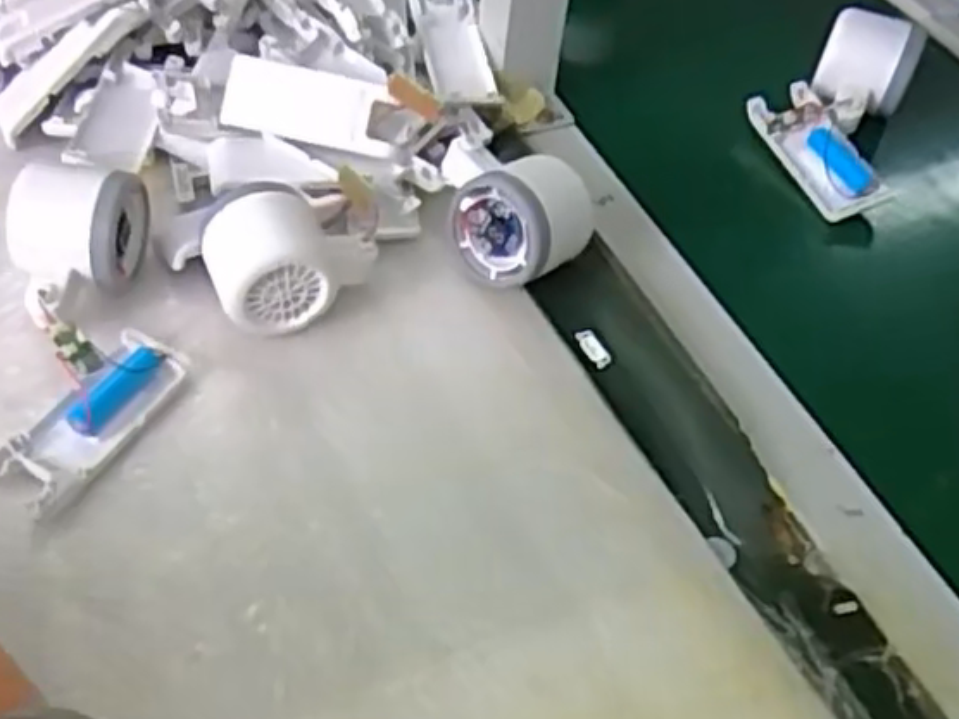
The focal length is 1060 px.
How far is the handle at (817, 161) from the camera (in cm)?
63.7
